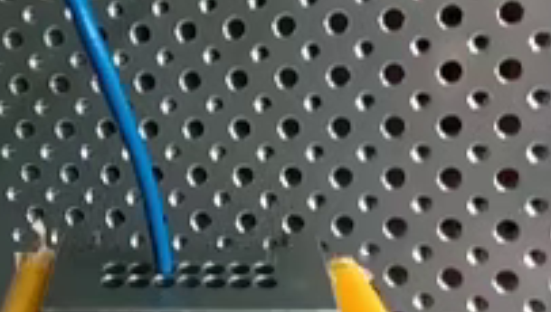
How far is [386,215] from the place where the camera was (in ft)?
1.080

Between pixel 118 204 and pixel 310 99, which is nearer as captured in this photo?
pixel 310 99

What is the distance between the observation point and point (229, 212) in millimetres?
343

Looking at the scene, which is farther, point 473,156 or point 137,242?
point 137,242

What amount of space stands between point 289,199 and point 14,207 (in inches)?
5.07

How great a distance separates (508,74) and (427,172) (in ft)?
0.150

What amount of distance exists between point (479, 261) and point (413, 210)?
0.031 metres

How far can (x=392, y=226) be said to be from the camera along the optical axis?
0.334 meters

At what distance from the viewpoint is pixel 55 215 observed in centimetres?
36.2

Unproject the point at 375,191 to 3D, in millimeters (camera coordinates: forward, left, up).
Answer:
(328, -39, -14)

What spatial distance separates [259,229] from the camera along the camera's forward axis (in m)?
0.342

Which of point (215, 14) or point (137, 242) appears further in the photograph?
point (137, 242)

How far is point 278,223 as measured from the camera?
34.0cm

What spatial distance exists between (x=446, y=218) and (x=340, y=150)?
48 mm

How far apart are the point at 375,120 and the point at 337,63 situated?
0.086ft

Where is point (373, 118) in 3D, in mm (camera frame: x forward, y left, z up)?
(321, -37, 15)

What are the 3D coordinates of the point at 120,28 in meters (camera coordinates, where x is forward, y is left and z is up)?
(0.333, 0.064, 0.053)

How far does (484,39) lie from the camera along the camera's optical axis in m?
0.309

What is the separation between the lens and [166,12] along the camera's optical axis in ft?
1.075

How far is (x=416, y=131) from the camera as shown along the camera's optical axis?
0.318 metres

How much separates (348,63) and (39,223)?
0.159 meters
